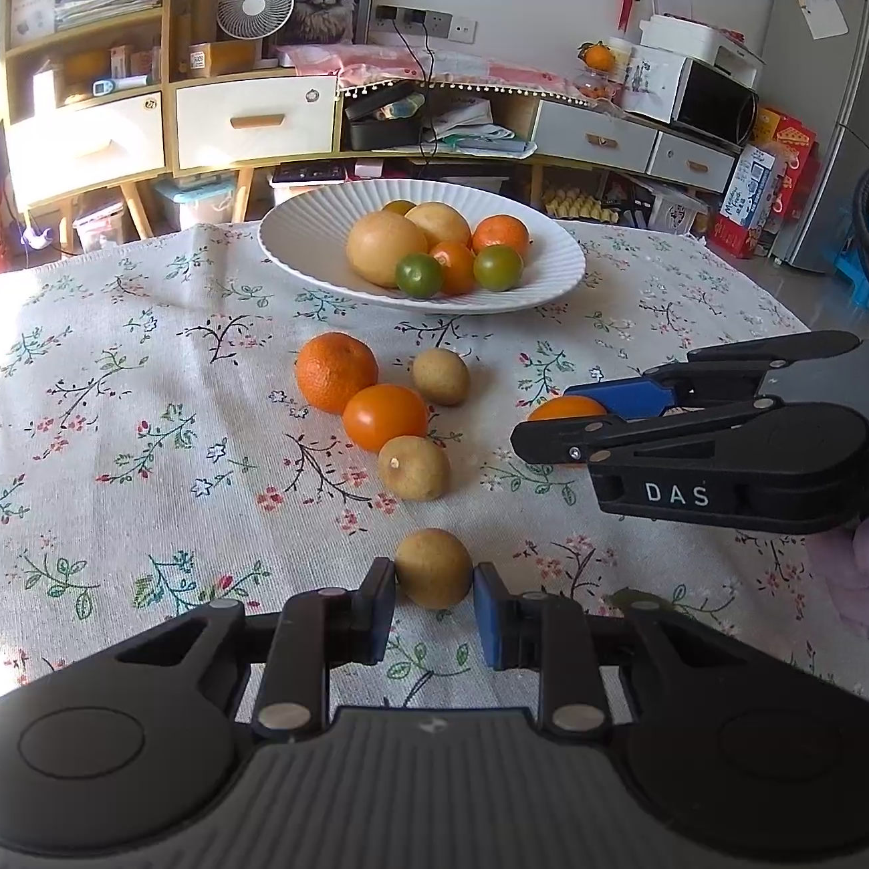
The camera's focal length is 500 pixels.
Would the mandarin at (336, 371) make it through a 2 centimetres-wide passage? no
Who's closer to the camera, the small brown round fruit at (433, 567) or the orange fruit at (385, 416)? the small brown round fruit
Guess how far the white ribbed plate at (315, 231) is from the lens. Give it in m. 0.307 metres
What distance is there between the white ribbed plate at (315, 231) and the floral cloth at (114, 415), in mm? 185 millimetres
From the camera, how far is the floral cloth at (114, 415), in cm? 19.8 centimetres
